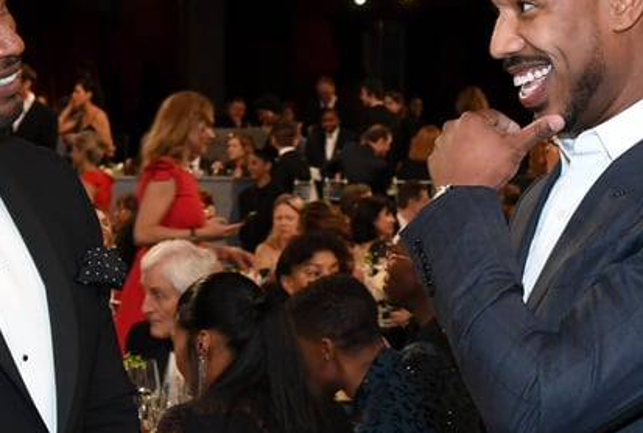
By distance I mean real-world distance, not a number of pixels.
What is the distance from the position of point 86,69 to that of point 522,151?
15013 mm

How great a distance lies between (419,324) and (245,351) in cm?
168

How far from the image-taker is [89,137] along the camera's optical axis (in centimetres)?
962

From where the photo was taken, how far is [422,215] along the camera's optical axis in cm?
185

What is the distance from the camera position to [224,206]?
12053mm

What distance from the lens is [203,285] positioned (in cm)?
405

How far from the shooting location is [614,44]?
1.82 metres

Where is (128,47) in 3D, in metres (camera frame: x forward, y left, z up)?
(23.53, 2.60, 2.27)

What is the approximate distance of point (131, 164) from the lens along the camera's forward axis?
12.7m

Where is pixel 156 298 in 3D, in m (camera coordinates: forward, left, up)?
(5.16, 0.49, -0.24)

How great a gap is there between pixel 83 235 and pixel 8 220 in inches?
5.0

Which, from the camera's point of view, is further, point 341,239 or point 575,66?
point 341,239

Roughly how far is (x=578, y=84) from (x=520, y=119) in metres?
14.9

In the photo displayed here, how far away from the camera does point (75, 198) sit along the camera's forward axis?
2.23m

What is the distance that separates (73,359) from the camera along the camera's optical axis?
2058mm

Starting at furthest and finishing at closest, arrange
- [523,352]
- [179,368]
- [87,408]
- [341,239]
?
[341,239] → [179,368] → [87,408] → [523,352]

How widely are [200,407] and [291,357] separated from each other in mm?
234

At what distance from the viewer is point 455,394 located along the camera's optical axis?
164 inches

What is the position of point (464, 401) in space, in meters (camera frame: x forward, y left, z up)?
(4.14, -0.34, -0.44)

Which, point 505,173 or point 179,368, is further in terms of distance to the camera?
point 179,368

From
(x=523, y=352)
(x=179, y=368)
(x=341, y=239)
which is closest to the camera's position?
(x=523, y=352)

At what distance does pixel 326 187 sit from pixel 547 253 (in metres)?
9.44
